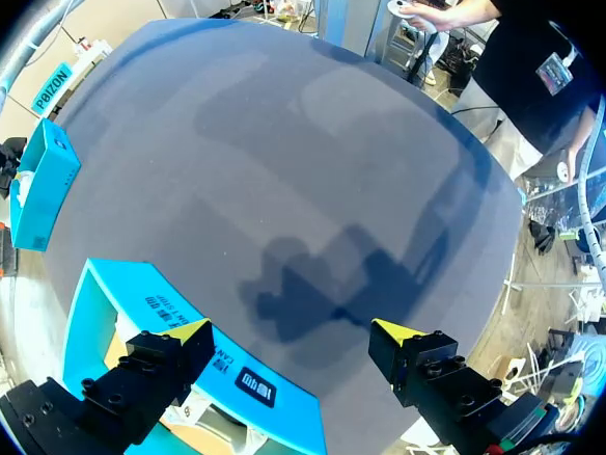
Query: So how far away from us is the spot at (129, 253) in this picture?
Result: It's roughly 30.9 cm from the lens.
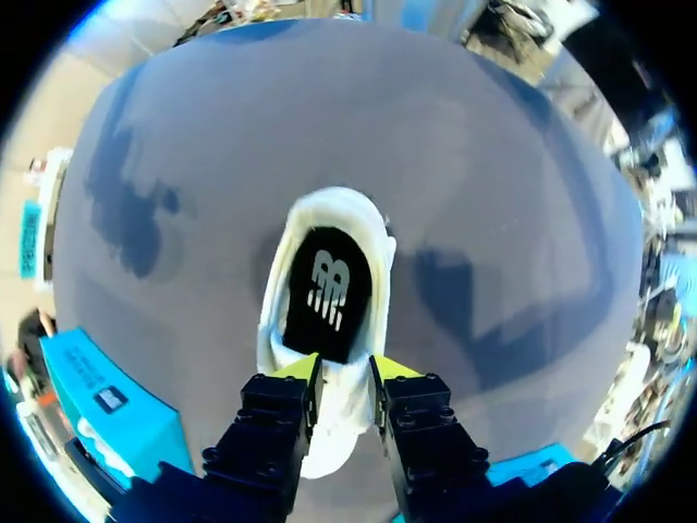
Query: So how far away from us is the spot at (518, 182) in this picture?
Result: It's roughly 20.7 cm from the lens.
